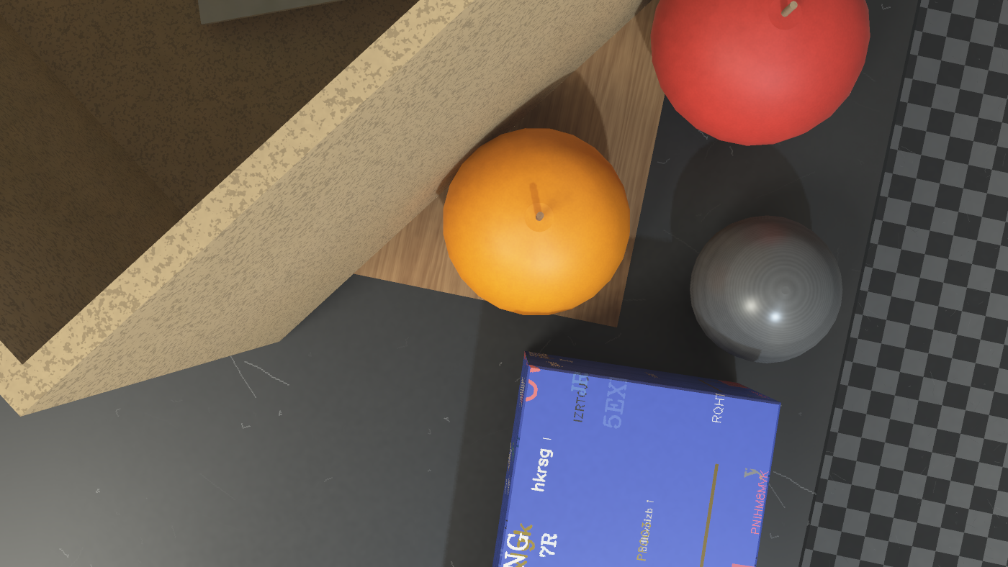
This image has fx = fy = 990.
Q1. How much distance separates the camera from the spot at pixel [870, 341], in metres?
A1. Approximately 1.065m.

Q2. How far back from the lens is the ball at [766, 289], in metres?
A2. Roughly 0.355m.

Q3. Distance from camera: which is greater, the spot at pixel [99, 275] or the spot at pixel [262, 327]?
A3. The spot at pixel [262, 327], I'd say.

Q4. How far is the spot at pixel [670, 1] from where the picture was taken, in metres?
A4. Somewhere near 0.358m.

